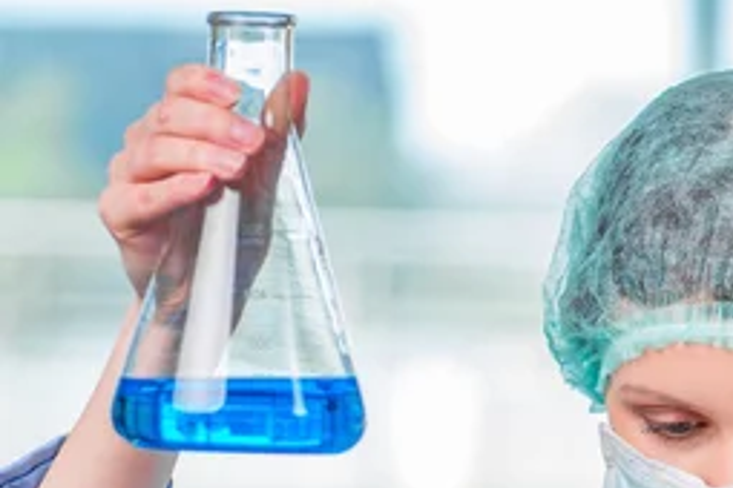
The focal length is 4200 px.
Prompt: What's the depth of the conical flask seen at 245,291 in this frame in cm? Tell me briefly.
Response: Maybe 191 centimeters.

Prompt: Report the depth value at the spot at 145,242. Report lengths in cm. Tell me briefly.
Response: The depth is 199 centimeters.

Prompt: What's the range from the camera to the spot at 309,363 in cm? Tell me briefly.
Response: Roughly 192 centimeters.

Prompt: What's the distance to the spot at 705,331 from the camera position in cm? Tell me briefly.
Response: Somewhere near 204 centimeters.

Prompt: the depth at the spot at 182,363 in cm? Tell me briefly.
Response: Depth: 190 centimeters.

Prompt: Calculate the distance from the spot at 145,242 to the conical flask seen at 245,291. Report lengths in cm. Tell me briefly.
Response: About 10 centimeters.

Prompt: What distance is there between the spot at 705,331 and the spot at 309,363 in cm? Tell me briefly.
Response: Around 22 centimeters.

